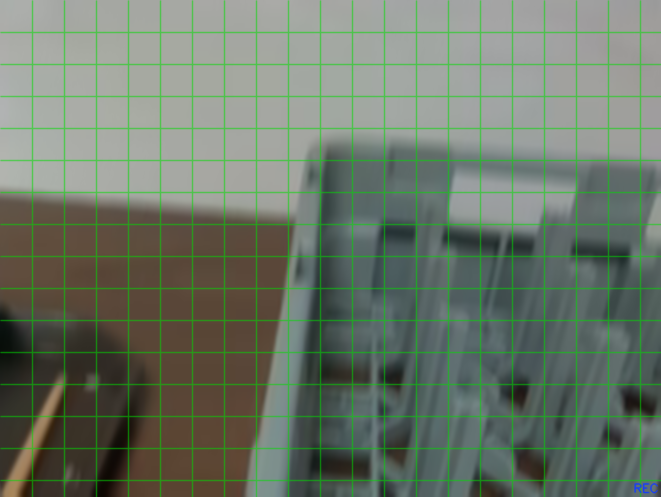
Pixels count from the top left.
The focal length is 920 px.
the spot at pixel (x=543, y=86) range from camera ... 581 mm
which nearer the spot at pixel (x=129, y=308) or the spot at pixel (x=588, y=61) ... the spot at pixel (x=129, y=308)
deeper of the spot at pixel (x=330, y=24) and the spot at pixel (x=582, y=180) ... the spot at pixel (x=330, y=24)
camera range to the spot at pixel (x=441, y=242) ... 467 mm
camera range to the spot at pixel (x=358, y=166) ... 457 mm
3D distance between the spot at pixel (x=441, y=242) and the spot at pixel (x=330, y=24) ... 174 mm
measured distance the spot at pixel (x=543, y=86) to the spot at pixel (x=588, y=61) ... 28 mm
